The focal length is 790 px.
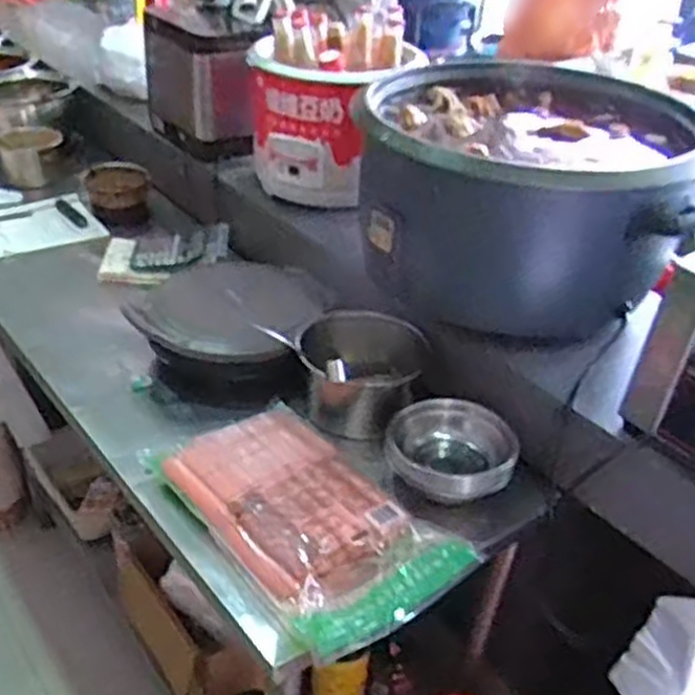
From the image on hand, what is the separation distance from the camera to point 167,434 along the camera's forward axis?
42.03 inches

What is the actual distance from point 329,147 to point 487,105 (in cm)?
26.3

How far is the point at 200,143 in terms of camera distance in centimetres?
150.5

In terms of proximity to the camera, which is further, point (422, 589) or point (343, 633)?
point (422, 589)

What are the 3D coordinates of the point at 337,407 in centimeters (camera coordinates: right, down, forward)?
(-1.5, 8.4, 108.5)

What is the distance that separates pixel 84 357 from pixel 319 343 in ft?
1.180

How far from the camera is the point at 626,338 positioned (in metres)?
1.085

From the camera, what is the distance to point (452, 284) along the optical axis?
1.060 metres

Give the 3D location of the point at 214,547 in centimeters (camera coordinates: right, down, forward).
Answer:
(-15.3, 22.9, 87.6)

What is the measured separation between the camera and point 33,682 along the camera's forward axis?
4.800ft

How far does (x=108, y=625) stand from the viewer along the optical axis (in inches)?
61.09

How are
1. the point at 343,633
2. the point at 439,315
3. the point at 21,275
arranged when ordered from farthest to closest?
the point at 21,275, the point at 439,315, the point at 343,633

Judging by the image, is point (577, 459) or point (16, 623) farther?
point (16, 623)

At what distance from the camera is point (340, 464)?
0.976 m

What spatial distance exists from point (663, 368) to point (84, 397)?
0.751 meters

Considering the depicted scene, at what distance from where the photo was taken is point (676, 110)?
3.858ft

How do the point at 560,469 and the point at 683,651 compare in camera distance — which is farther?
the point at 560,469

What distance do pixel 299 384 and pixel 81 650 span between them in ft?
2.781

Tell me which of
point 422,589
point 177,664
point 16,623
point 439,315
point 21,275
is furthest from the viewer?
point 16,623

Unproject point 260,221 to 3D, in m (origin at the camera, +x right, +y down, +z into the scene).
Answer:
(-0.160, -0.224, 1.462)

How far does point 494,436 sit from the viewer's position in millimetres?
1021

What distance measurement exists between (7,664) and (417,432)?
105.4 centimetres

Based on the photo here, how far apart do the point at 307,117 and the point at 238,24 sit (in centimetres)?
34.8
